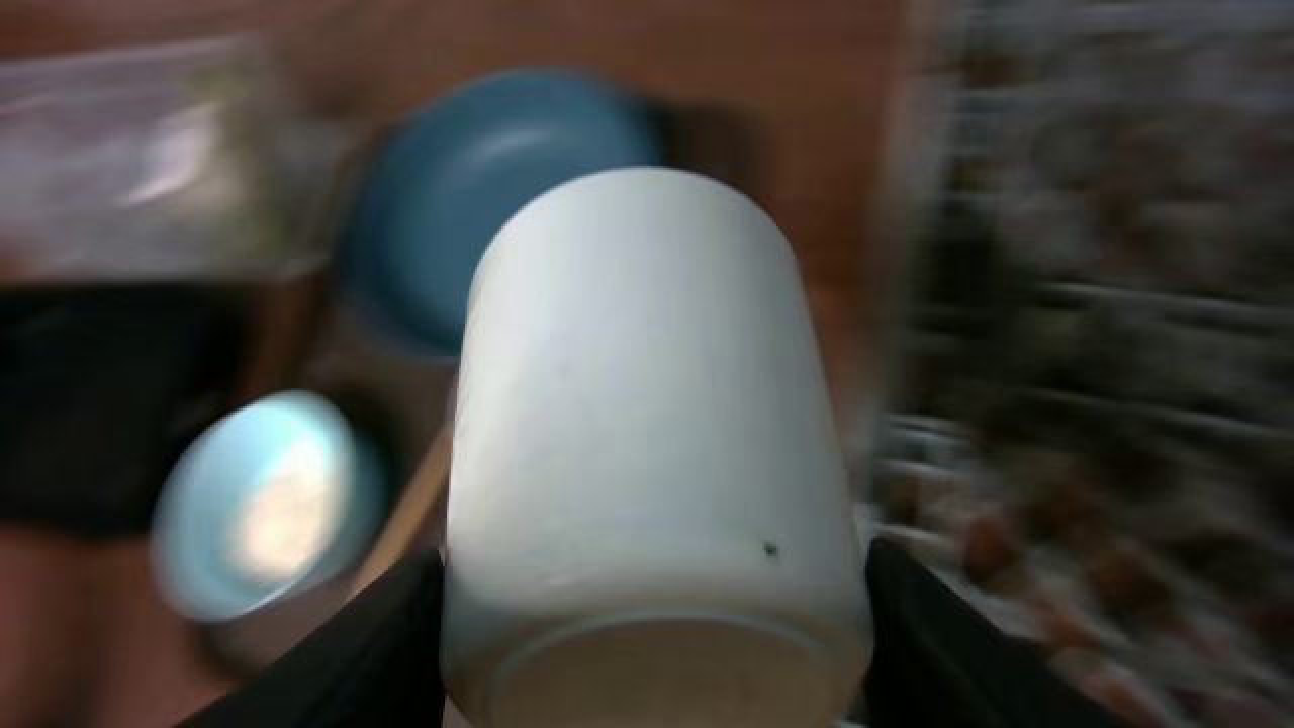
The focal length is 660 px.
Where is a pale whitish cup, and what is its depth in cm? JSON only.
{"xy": [658, 595], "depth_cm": 7.3}
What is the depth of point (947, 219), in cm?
35.0
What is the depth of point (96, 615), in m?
0.437
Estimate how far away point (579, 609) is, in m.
0.074
